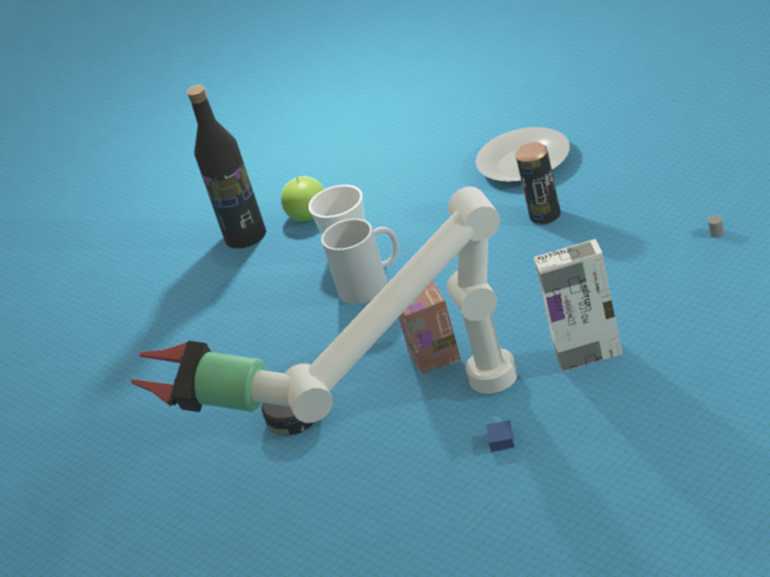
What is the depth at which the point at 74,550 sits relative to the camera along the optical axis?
2.589 m

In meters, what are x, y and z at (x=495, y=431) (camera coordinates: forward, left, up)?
(2.556, -0.157, -0.203)

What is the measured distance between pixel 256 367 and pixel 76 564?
42.9 centimetres

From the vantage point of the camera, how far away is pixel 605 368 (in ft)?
8.648

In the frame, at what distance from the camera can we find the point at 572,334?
261.6 centimetres

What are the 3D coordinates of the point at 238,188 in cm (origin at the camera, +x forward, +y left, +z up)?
(305.2, 24.9, 17.1)

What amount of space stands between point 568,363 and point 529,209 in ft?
1.287

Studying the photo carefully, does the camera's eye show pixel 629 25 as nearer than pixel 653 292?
No

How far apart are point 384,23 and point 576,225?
89.5 centimetres

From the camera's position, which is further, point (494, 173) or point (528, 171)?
point (494, 173)

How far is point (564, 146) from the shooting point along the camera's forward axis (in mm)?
3102

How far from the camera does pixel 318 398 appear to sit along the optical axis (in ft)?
7.736

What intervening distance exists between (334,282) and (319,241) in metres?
0.174

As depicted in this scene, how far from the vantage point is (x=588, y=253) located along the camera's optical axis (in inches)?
100.37

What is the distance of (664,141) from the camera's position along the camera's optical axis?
3.075 metres

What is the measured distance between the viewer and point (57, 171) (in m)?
3.485

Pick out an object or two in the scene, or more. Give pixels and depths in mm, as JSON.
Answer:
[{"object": "block", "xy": [500, 436], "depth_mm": 2545}, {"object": "mug", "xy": [357, 259], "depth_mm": 2858}]

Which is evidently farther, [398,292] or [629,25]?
[629,25]
